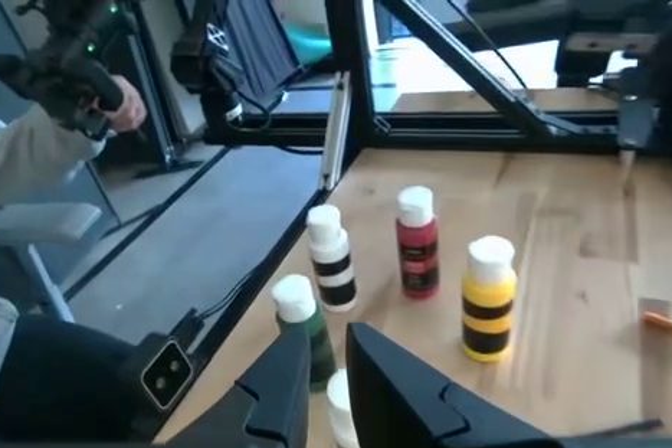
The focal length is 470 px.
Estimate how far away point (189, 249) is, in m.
2.000
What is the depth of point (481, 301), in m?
0.313
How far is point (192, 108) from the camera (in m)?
2.792
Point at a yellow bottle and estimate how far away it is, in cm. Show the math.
Location: (489, 280)
Edge pixels: (464, 299), (512, 299)
Size in pixels = 512 - 464 = 48 px
True size: about 3.1 cm
Depth = focal length * true size / size in pixels = 470 * 3.1 / 48 = 30.4 cm
